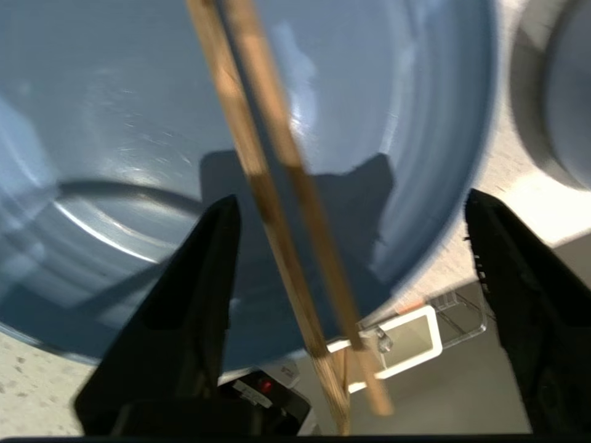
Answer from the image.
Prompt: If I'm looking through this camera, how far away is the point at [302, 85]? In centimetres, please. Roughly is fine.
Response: Roughly 16 cm from the viewpoint.

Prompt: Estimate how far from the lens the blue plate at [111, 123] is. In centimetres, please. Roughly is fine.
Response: Approximately 15 cm.

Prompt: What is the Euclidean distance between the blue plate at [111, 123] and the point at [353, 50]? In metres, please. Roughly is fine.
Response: ~0.10 m

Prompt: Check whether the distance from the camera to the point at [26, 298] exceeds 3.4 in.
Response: Yes

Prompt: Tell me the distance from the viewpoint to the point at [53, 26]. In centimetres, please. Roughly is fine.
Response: Close to 14 cm.

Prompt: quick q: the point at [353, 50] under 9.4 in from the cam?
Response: Yes

